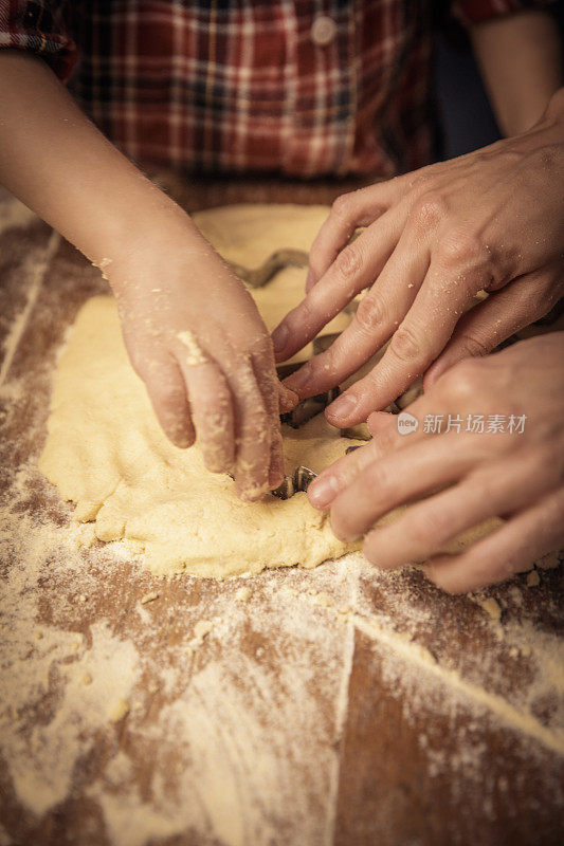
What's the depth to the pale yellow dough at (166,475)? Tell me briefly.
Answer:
I'd say 38.5 cm.
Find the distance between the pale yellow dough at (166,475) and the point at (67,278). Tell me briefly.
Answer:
Looks like 20.9 cm.
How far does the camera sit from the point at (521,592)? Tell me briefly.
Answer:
Approximately 34.9 cm.
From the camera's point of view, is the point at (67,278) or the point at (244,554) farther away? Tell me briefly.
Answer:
Farther: the point at (67,278)
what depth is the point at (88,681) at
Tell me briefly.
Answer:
32.5 cm from the camera.
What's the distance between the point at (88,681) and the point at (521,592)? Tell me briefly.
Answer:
Estimated: 21.3 cm.
